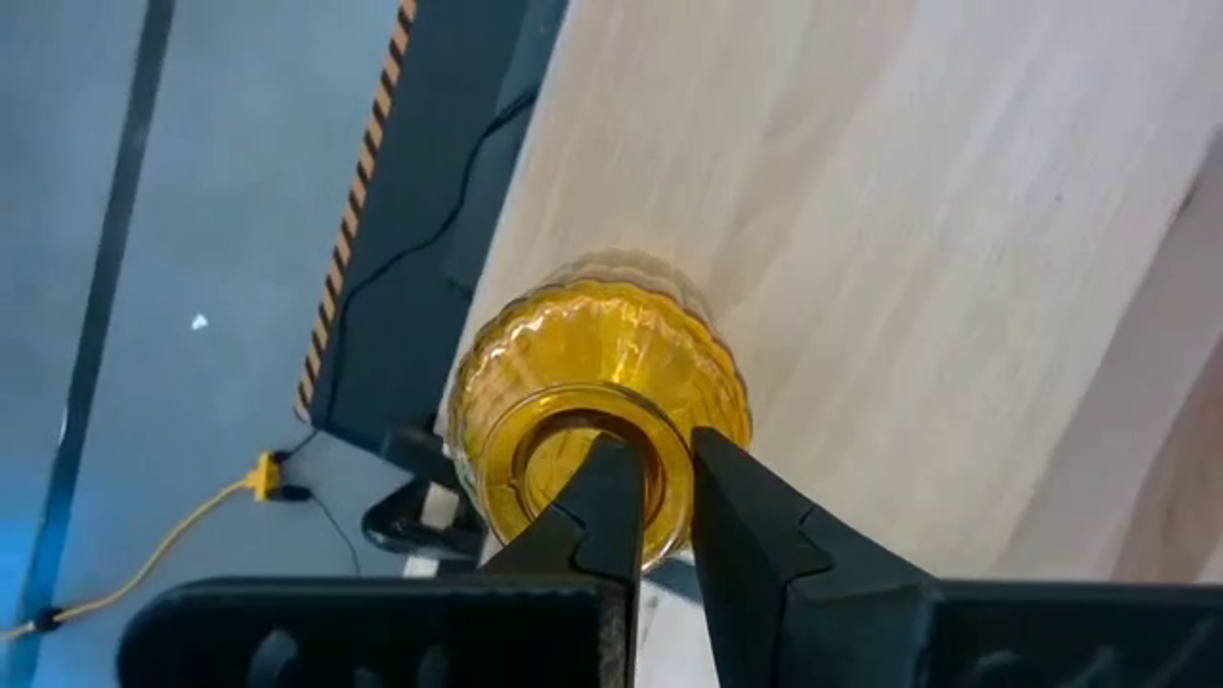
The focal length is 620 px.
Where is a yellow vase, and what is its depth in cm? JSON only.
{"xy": [597, 404], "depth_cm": 11.1}
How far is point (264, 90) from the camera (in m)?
1.33
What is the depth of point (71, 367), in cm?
153.1
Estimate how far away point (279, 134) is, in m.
1.34
